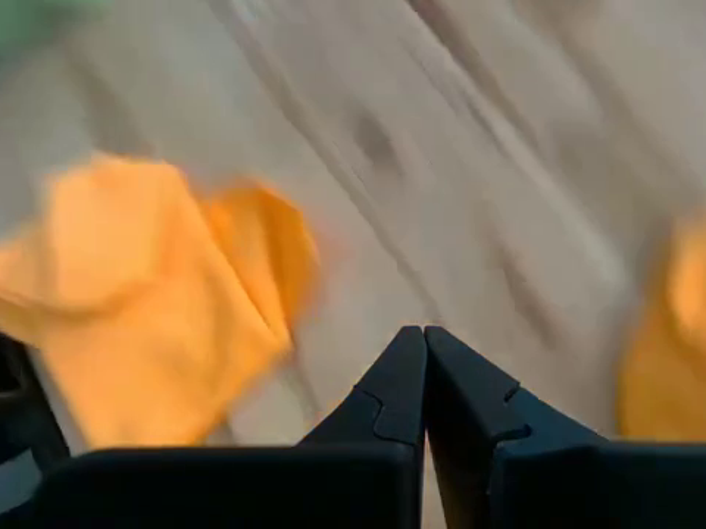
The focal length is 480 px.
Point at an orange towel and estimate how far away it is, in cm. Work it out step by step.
Pixel: (149, 284)
Endpoints: (57, 180), (247, 386)
Span in the image = √((247 - 57)² + (386 - 180)²) = 280 px
Actual span ≈ 16.0 cm
Distance from the camera = focal length × actual span / span in the image = 480 × 16.0 / 280 = 27.4 cm
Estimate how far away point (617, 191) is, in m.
0.24
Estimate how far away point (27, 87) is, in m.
0.33
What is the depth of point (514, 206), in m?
0.25
